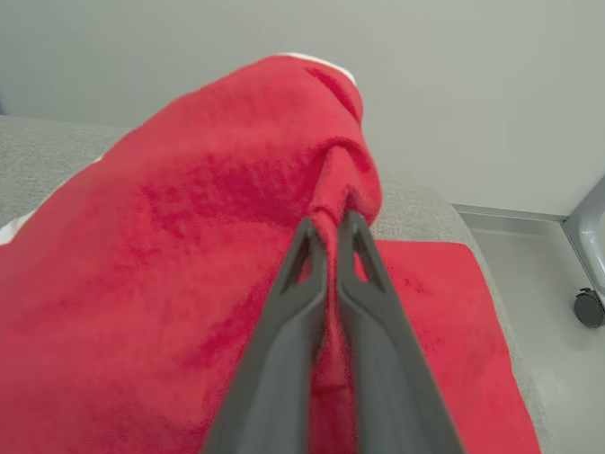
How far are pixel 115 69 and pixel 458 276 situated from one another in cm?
50.0

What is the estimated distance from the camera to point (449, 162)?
682 mm

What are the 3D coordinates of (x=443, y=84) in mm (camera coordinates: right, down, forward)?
(189, -190, 577)

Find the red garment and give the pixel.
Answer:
[145, 301]

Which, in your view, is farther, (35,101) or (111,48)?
(35,101)

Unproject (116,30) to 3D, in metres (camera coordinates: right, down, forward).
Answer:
(-0.220, -0.232, 0.510)

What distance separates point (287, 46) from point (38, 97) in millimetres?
337

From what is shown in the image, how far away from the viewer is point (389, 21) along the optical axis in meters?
0.51

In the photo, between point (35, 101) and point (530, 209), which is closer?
point (35, 101)

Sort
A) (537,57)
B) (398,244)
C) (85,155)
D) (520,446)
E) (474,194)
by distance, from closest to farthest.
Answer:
(520,446), (398,244), (85,155), (537,57), (474,194)

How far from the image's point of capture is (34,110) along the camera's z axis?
1.943ft

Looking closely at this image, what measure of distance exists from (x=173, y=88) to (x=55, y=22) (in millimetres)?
150

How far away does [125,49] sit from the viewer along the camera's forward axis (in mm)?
528

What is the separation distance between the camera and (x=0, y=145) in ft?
0.91

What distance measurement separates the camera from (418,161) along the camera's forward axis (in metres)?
0.68

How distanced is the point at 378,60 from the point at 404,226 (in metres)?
0.34

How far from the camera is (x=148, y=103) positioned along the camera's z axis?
1.924 feet

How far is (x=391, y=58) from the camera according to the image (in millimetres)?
547
